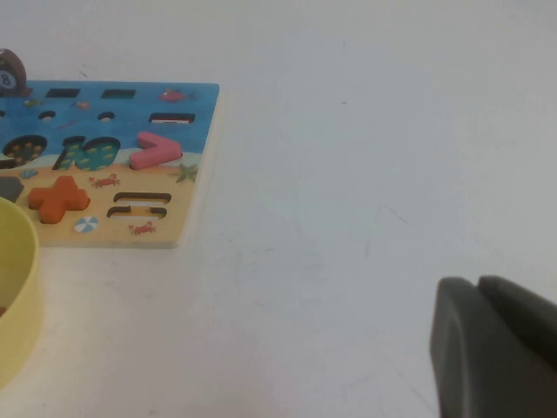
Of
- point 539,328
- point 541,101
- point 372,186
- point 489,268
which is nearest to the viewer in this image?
point 539,328

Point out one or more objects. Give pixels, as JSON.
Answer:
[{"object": "yellow bowl", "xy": [13, 297]}]

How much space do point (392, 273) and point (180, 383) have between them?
12.3cm

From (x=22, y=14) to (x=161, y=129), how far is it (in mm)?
290

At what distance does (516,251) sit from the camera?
29.3cm

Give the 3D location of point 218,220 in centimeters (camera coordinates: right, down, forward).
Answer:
(-3.2, 0.4, 31.6)

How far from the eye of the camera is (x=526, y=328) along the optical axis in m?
0.093

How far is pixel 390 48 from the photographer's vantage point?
0.480 m

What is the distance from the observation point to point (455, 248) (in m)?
0.295

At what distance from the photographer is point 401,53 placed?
472mm

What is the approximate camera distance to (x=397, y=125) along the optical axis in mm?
388

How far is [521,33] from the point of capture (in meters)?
0.497

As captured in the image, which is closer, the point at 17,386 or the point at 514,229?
the point at 17,386

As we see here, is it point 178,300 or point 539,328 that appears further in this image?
point 178,300

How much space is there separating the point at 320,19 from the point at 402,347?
1.253 feet

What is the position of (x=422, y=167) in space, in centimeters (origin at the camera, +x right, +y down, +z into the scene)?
(10.0, -3.1, 35.0)

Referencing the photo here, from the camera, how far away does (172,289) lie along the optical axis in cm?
27.7

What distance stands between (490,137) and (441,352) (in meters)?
0.300
